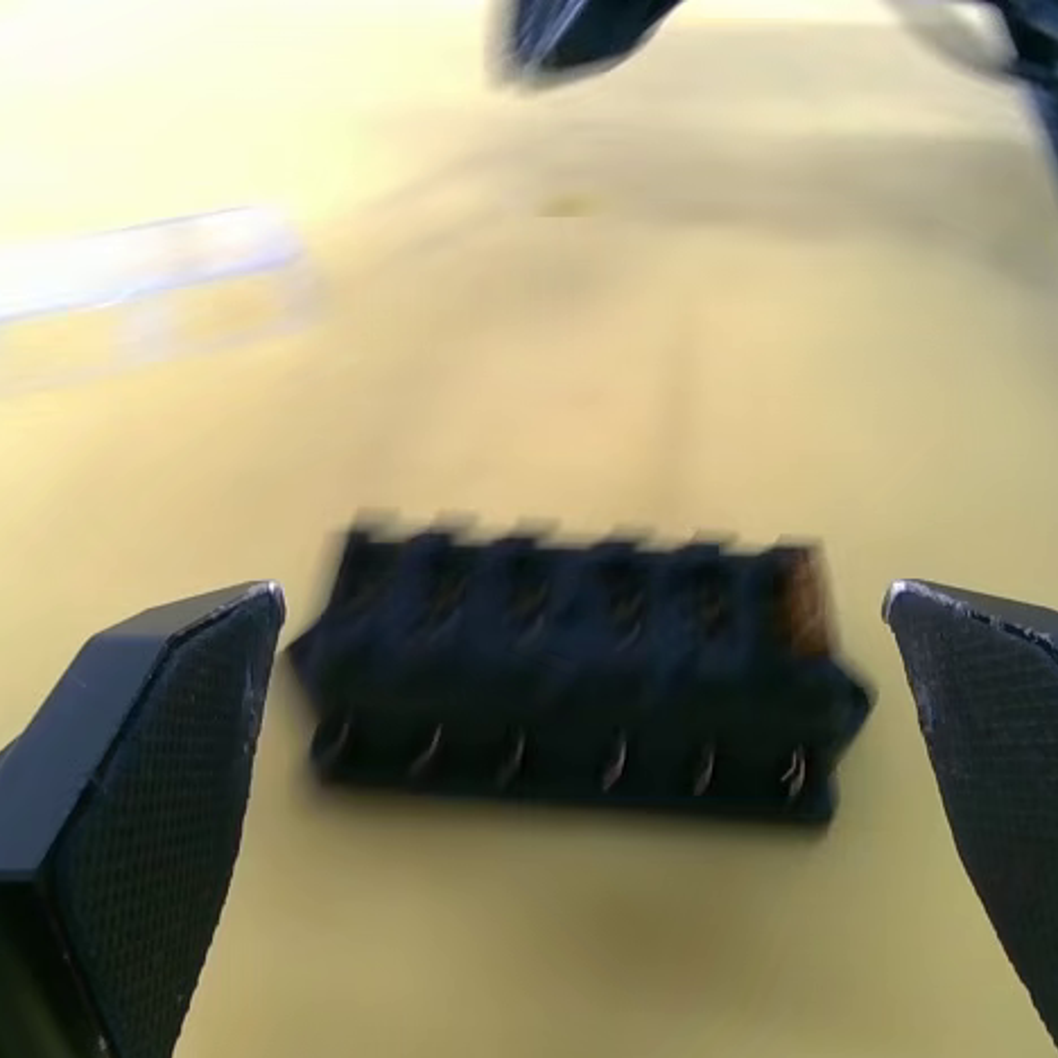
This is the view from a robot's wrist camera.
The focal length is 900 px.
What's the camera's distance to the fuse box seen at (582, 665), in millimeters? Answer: 150
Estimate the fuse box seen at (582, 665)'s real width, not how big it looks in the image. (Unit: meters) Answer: 0.048
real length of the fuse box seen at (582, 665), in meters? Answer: 0.101
